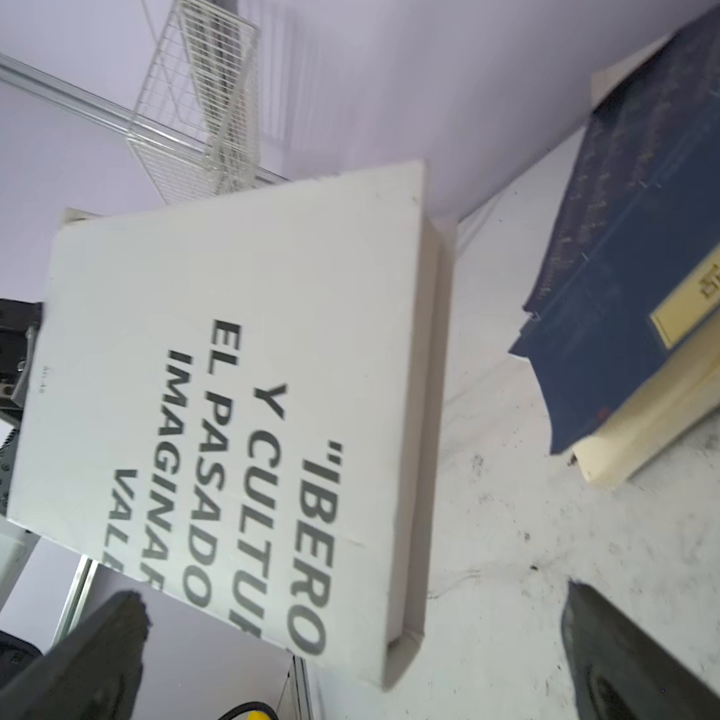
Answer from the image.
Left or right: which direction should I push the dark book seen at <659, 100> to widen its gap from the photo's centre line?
right
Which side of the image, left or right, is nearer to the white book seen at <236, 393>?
left
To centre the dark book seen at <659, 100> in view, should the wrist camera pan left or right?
right
